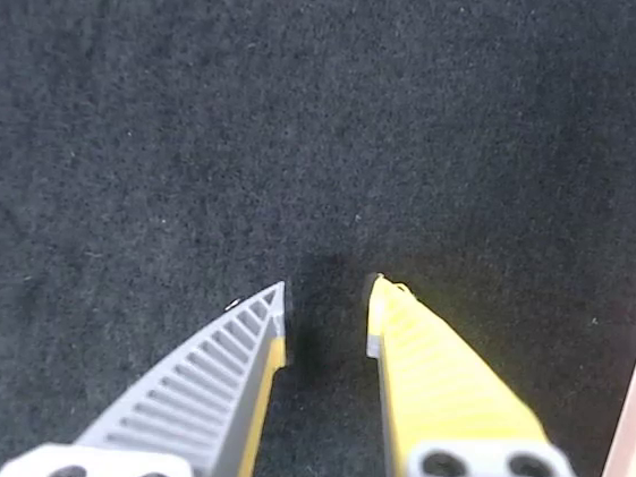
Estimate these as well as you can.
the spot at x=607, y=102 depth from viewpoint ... 15 cm
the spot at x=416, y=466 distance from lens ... 7 cm
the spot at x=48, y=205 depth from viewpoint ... 13 cm
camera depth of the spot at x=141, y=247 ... 14 cm
